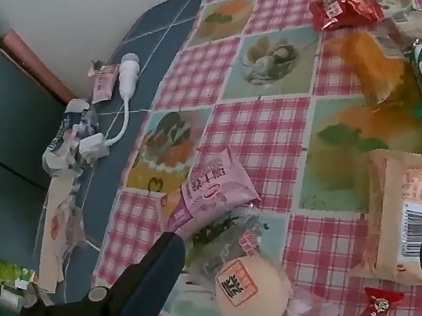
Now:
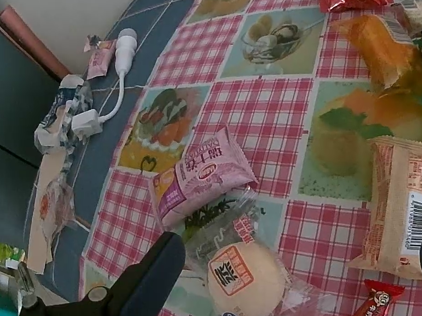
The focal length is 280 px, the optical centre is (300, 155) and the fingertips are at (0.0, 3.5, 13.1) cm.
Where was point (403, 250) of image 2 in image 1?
[400, 257]
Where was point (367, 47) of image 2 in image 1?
[360, 64]
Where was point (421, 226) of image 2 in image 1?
[416, 234]
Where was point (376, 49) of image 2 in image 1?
[368, 65]
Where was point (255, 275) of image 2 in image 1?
[259, 286]
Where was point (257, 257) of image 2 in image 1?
[262, 270]
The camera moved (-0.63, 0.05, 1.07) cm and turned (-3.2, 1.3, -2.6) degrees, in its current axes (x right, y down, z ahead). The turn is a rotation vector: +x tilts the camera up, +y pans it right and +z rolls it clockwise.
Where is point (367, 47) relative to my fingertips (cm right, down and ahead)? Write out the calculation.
Match in image 1: (360, 64)
Lens distortion: too large to triangulate
Estimated depth ≈ 22.6 cm
Right of the camera ≈ 5.8 cm
Down from the camera ≈ -9.4 cm
From the fingertips = (right, down, depth) - fingertips = (5.8, -9.4, 22.6) - (0.0, 3.5, 13.1) = (5.8, -12.9, 9.5) cm
Would the fingertips close on that exact spot? no
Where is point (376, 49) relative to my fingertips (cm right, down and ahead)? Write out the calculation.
Match in image 1: (368, 65)
Lens distortion: too large to triangulate
Estimated depth ≈ 21.9 cm
Right of the camera ≈ 6.5 cm
Down from the camera ≈ -9.0 cm
From the fingertips = (right, down, depth) - fingertips = (6.5, -9.0, 21.9) - (0.0, 3.5, 13.1) = (6.5, -12.5, 8.8) cm
Would the fingertips close on that exact spot? no
